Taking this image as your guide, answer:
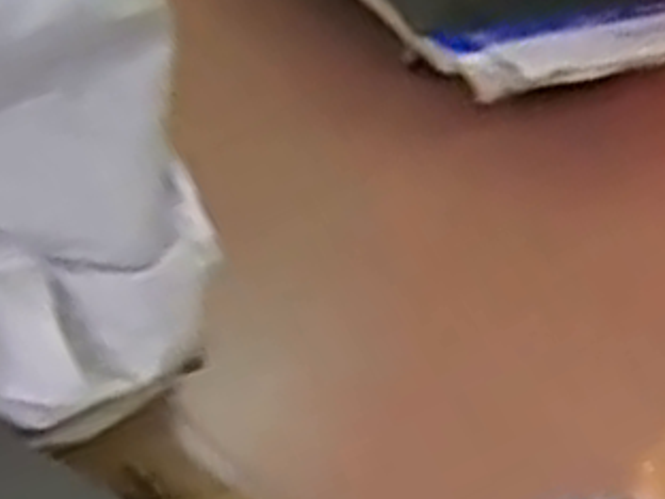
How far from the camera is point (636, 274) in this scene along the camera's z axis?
240.8cm

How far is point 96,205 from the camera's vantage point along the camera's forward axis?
4.956 ft

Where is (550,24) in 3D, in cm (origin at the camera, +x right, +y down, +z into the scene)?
(29.6, -30.8, 218.5)

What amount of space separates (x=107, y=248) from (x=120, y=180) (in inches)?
2.68

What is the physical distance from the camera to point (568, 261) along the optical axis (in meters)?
2.42

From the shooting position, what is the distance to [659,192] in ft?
7.84

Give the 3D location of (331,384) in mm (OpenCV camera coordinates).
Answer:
(-3, 212, 2474)

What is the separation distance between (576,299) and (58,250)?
1.12 meters

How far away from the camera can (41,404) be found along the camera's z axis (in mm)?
1426

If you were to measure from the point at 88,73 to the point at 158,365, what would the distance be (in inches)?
11.71

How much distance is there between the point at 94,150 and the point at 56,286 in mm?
139

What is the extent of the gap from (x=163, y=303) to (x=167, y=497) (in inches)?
8.93

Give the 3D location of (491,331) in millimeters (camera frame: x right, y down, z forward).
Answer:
(241, 126, 2455)

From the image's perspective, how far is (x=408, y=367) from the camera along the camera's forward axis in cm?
246.7

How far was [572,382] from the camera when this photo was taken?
7.991ft

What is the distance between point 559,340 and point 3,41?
124.6 centimetres

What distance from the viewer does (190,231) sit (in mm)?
1556

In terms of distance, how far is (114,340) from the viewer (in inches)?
60.33
